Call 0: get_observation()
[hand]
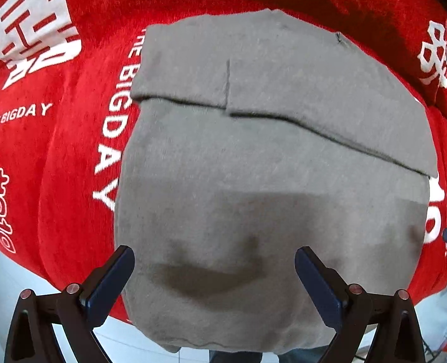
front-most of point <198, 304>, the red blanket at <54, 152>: point <198, 304>
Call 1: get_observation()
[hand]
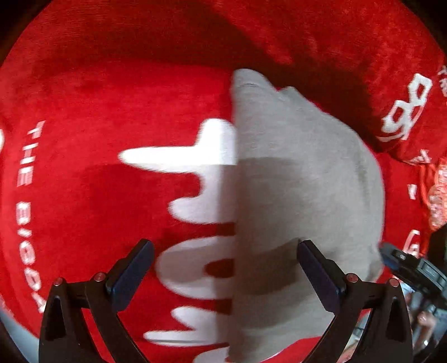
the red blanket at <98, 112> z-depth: 5.3 inches
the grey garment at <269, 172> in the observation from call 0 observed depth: 6.8 inches
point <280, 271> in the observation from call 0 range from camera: 6.2 inches
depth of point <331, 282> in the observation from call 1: 2.7 inches
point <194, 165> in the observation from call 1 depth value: 6.1 inches
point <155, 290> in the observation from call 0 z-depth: 6.2 inches
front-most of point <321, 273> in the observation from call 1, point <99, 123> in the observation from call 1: point <321, 273> in the observation from call 1
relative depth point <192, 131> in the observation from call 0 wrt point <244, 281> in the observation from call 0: 1.0 inches
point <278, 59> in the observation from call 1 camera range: 5.0 inches
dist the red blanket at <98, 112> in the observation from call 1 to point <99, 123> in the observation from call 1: 0.6 inches
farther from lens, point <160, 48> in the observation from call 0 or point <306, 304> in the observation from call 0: point <160, 48> in the observation from call 0
